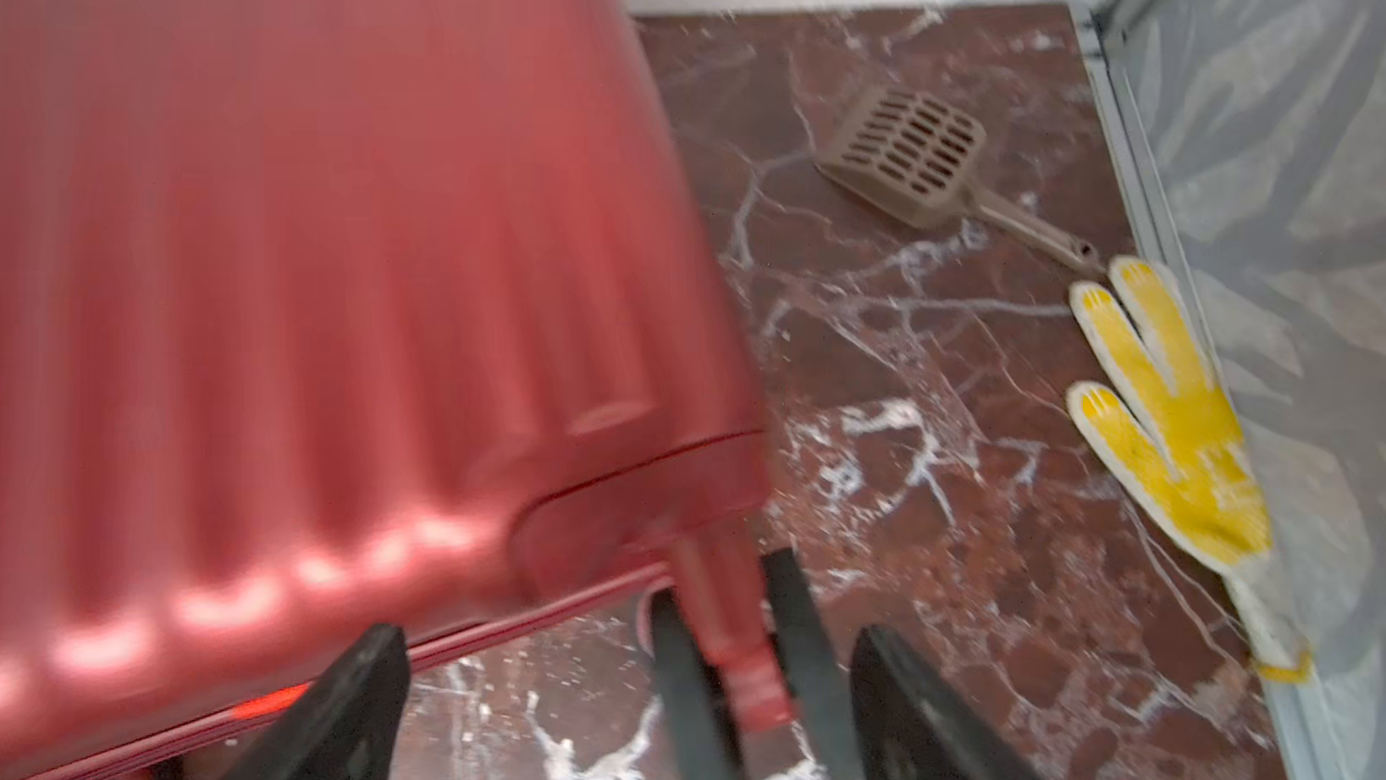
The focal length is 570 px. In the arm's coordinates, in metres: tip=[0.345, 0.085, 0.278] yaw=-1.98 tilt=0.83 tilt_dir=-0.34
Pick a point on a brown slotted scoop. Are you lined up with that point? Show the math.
Brown slotted scoop: at (902, 161)
Where the gripper would land if lowered vertically: (662, 583)
Error right in the picture ≈ 0.179 m
Error up in the picture ≈ 0.264 m
Picture right, in the arm's axes = (cos(yaw), sin(yaw)) = (cos(-1.98), sin(-1.98)) = (-0.398, -0.917)
Picture up, in the arm's axes = (-sin(yaw), cos(yaw)) = (0.917, -0.398)
Move = error right × picture right + error up × picture up = 0.179 × (-0.398, -0.917) + 0.264 × (0.917, -0.398) = (0.171, -0.269) m
Target = tip + move = (0.345, 0.085) + (0.171, -0.269) = (0.516, -0.184) m
Distance to move = √(0.171² + (-0.269)²) = 0.319 m
Lined up (within 0.02 m)? 0.319 ≥ 0.02, so no
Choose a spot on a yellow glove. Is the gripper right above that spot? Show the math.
Yellow glove: at (1176, 428)
Where the gripper would land if lowered vertically: (662, 583)
Error right in the picture ≈ 0.321 m
Error up in the picture ≈ 0.086 m
Picture right, in the arm's axes = (cos(yaw), sin(yaw)) = (cos(-1.98), sin(-1.98)) = (-0.398, -0.917)
Picture up, in the arm's axes = (-sin(yaw), cos(yaw)) = (0.917, -0.398)
Move = error right × picture right + error up × picture up = 0.321 × (-0.398, -0.917) + 0.086 × (0.917, -0.398) = (-0.049, -0.329) m
Target = tip + move = (0.345, 0.085) + (-0.049, -0.329) = (0.296, -0.244) m
Distance to move = √((-0.049)² + (-0.329)²) = 0.333 m
Lined up (within 0.02 m)? 0.333 ≥ 0.02, so no
